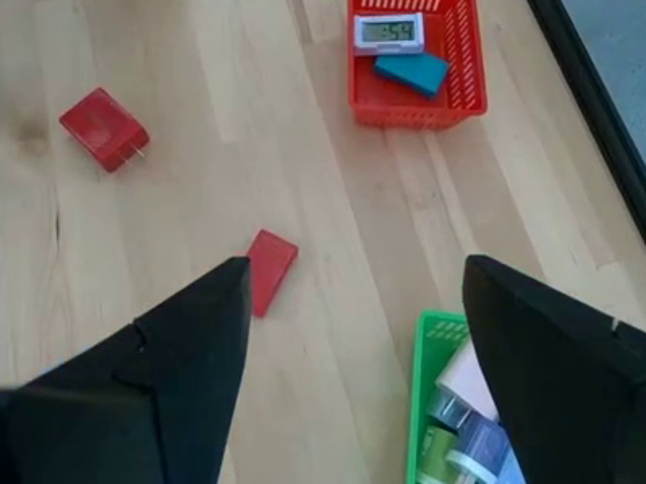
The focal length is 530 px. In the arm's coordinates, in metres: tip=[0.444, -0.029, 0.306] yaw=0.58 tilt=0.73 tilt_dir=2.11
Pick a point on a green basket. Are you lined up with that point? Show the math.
Green basket: pixel (462, 403)
Where the gripper would land if lowered vertically: (310, 360)
Gap right in the picture ~ 0.103 m
Gap up in the picture ~ -0.031 m
Picture right, in the arm's axes = (cos(yaw), sin(yaw)) = (cos(0.58), sin(0.58)) = (0.836, 0.548)
Picture up, in the arm's axes = (-sin(yaw), cos(yaw)) = (-0.548, 0.836)
Move = gap right * picture right + gap up * picture up = 0.103 * (0.836, 0.548) + (-0.031) * (-0.548, 0.836) = (0.103, 0.031) m
Target = tip + move = (0.444, -0.029) + (0.103, 0.031) = (0.547, 0.002) m
Length of the move = sqrt(0.103**2 + 0.031**2) = 0.108 m
Lined up (within 0.02 m)? 0.108 >= 0.02, so no
